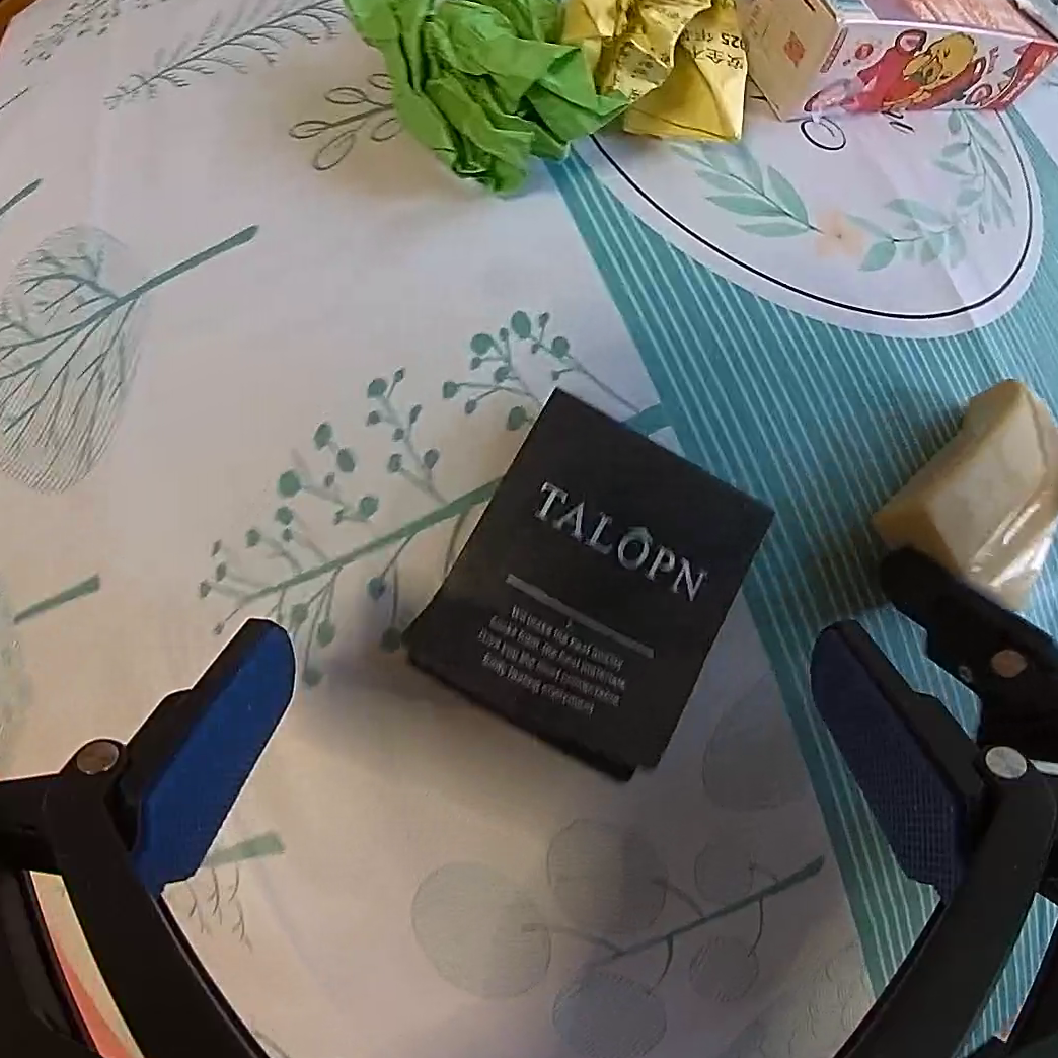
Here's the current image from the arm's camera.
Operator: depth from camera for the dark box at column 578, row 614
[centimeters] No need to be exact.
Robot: 13 centimeters
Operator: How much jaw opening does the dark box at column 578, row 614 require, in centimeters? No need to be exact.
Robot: 6 centimeters
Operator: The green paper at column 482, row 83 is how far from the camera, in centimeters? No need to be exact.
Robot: 14 centimeters
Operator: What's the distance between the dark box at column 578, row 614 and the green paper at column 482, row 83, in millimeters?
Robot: 130 millimeters
